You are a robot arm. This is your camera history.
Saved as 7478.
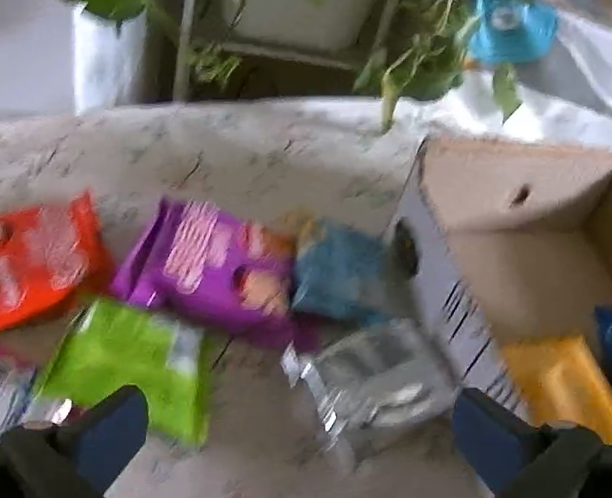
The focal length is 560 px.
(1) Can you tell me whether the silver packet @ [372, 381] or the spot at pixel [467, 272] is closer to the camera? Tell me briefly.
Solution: Closer: the silver packet @ [372, 381]
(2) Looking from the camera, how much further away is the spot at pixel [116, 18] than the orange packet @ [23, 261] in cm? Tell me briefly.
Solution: 4.3 cm farther.
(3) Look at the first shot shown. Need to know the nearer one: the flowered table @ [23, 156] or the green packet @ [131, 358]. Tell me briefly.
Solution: The green packet is the nearer one.
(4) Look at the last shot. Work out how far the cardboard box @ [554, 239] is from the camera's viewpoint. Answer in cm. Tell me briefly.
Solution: Roughly 41.4 cm from the viewpoint.
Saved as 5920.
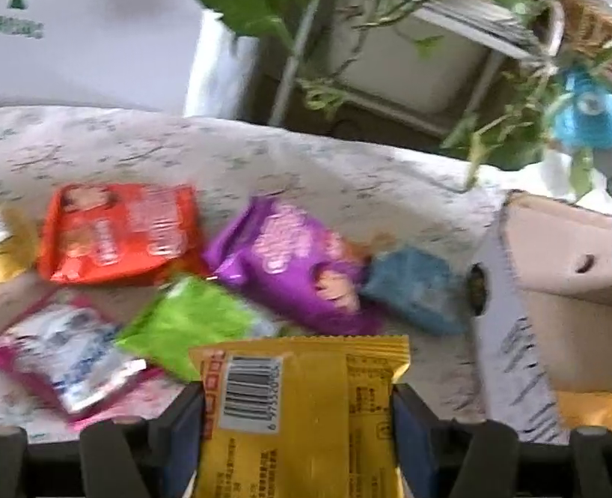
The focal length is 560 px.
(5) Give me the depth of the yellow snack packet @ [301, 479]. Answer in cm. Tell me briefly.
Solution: Estimated at 11.6 cm.
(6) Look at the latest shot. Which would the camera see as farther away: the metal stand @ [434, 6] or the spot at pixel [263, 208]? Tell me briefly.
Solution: Farther: the metal stand @ [434, 6]
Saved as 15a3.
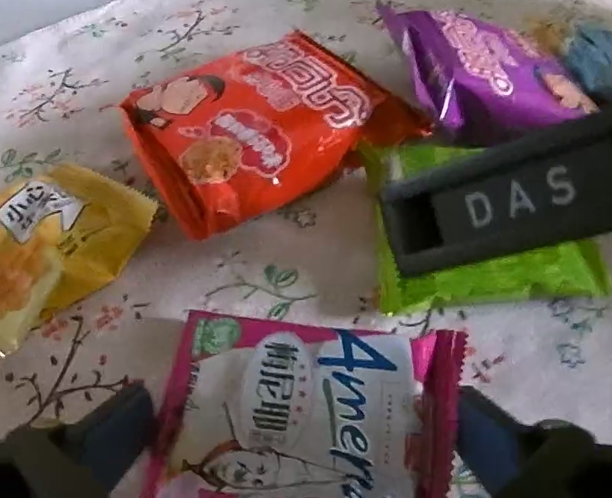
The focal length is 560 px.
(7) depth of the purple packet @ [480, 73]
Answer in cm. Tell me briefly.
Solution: Somewhere near 20.3 cm.
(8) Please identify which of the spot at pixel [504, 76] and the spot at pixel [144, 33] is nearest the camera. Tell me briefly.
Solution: The spot at pixel [504, 76] sits closer.
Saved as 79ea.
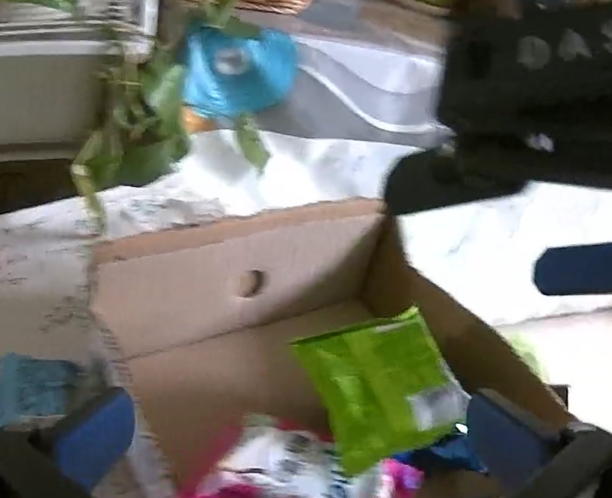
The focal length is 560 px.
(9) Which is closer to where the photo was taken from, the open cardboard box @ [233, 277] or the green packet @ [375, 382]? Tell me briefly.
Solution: The closer one is the green packet.
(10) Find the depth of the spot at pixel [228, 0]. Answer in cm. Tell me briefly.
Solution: Somewhere near 42.2 cm.
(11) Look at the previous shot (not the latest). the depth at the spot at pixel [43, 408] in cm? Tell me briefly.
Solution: Roughly 15.4 cm.
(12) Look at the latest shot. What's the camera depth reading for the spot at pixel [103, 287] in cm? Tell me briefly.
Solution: Roughly 25.3 cm from the viewpoint.
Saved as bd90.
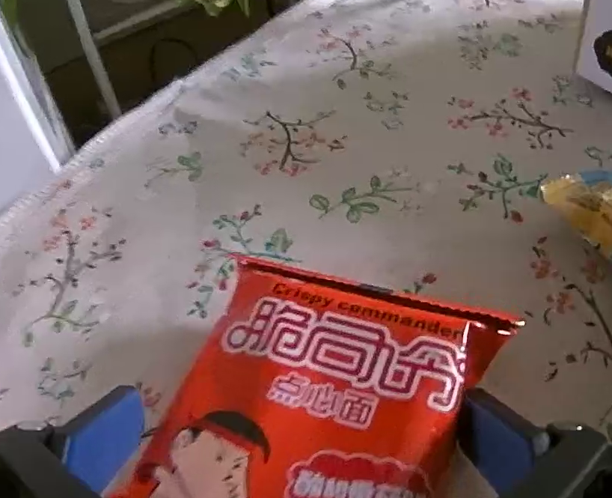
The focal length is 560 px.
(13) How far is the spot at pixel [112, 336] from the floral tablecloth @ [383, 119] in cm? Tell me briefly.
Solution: Best guess: 16.0 cm.
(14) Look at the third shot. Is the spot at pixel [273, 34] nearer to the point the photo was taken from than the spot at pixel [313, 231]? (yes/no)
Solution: No
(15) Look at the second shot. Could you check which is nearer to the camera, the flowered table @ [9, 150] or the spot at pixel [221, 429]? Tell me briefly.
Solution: The spot at pixel [221, 429] is the nearer one.
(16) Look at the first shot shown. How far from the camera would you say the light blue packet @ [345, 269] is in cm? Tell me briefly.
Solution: I'd say 33.2 cm.
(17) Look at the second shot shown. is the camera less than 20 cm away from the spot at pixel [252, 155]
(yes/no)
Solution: No
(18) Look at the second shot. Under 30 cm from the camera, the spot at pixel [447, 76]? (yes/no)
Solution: No
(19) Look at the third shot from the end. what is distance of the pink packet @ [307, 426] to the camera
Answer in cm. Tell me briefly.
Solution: I'd say 13.3 cm.
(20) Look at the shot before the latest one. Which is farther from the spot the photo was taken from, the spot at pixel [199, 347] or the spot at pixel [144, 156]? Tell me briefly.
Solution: The spot at pixel [144, 156] is the more distant one.
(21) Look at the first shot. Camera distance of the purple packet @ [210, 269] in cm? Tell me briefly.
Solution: The camera is 30.1 cm from the purple packet @ [210, 269].
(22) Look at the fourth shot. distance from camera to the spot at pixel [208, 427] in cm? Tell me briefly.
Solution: Approximately 27.2 cm.
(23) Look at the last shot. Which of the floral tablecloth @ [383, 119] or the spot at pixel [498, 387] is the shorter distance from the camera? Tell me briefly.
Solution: the spot at pixel [498, 387]
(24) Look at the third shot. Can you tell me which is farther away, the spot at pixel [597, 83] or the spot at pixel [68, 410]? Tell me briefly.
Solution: The spot at pixel [597, 83], I'd say.
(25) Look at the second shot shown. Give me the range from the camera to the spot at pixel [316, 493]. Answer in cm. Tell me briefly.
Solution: I'd estimate 11.5 cm.
